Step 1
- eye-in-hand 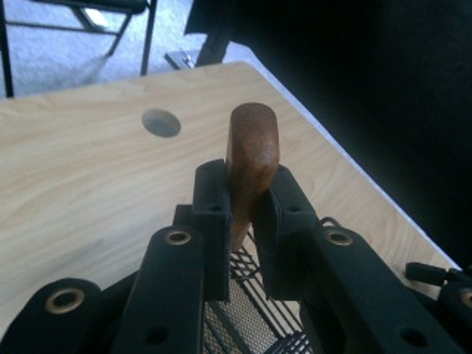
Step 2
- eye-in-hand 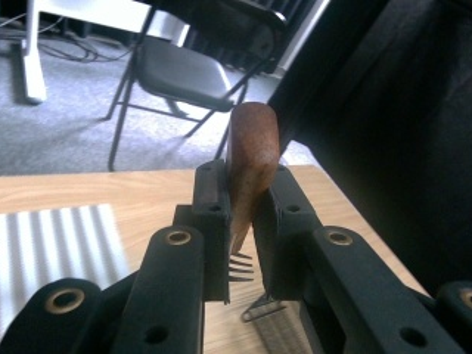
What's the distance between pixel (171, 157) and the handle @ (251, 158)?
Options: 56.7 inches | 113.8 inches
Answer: 56.7 inches
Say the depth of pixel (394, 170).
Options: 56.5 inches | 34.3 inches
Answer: 56.5 inches
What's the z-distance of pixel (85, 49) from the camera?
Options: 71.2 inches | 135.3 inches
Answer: 71.2 inches
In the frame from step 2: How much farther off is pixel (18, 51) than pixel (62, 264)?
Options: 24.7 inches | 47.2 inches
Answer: 47.2 inches
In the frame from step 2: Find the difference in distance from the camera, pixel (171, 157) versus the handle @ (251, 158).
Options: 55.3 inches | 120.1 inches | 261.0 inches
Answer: 55.3 inches
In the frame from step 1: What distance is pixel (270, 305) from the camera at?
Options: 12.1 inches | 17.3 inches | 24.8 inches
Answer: 12.1 inches
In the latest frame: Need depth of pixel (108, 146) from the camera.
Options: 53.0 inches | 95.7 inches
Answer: 53.0 inches
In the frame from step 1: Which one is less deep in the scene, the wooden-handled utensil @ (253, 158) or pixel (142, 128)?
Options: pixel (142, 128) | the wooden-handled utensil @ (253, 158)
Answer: the wooden-handled utensil @ (253, 158)
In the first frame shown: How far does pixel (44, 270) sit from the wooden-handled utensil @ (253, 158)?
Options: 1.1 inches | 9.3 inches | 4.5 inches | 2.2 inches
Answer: 9.3 inches
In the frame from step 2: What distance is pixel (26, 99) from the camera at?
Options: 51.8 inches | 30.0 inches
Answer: 51.8 inches
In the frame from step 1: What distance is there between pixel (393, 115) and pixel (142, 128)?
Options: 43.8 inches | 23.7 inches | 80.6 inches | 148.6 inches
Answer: 43.8 inches
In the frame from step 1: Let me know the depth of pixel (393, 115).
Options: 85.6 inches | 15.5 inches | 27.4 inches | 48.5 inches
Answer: 48.5 inches
